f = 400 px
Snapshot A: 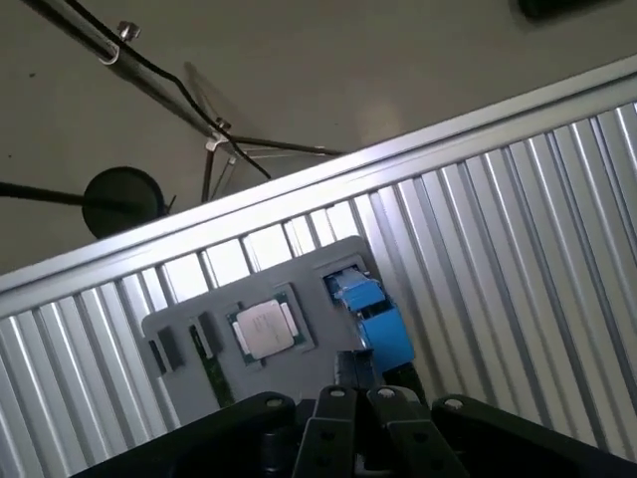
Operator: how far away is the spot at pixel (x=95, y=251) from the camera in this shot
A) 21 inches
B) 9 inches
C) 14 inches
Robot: C
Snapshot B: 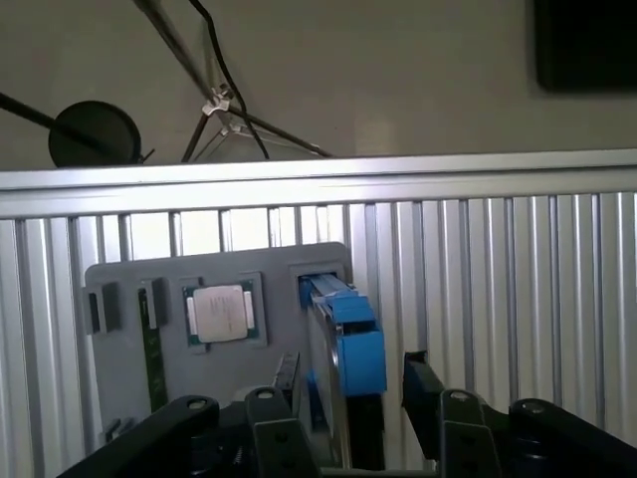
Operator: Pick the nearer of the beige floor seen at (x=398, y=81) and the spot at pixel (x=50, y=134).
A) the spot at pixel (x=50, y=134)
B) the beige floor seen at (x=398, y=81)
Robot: A
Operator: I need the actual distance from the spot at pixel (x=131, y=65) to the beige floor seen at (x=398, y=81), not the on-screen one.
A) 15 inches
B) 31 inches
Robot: B
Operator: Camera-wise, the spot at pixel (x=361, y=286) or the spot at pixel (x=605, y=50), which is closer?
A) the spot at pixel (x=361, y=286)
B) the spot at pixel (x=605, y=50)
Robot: A
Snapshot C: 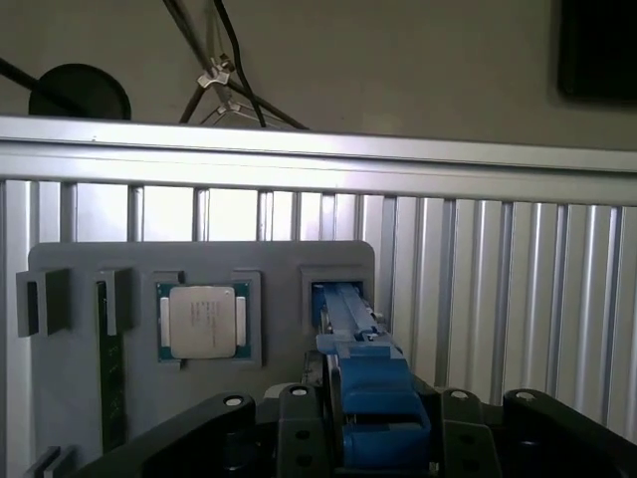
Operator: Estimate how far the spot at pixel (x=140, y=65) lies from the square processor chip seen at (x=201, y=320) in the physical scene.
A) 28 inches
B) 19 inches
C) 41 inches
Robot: C
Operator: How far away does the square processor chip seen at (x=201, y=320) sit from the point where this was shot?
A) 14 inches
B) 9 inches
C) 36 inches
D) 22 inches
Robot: B
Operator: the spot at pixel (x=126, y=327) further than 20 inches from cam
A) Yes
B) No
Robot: B
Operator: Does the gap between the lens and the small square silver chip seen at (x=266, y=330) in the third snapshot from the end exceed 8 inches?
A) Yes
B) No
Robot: A
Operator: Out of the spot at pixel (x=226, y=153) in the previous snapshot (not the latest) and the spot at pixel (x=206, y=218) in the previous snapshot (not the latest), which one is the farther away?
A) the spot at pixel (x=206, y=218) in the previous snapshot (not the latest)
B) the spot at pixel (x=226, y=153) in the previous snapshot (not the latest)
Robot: B
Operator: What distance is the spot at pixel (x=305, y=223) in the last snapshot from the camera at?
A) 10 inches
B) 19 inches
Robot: A
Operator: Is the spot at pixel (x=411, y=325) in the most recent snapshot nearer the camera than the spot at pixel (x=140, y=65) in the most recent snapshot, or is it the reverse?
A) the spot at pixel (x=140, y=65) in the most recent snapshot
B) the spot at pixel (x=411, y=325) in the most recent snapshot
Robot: B
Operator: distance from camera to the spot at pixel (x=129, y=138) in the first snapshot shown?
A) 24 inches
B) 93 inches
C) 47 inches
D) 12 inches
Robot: C
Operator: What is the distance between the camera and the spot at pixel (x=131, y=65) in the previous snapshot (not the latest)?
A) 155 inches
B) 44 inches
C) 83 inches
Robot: B
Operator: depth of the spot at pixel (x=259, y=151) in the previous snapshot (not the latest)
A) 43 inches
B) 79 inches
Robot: A
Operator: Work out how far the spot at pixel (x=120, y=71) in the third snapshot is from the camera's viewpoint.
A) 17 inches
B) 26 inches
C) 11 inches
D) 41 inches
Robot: D
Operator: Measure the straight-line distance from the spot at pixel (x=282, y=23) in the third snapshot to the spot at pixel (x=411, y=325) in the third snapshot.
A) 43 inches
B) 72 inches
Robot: A
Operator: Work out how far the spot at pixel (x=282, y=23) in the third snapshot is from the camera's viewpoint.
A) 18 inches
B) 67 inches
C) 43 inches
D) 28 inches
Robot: C
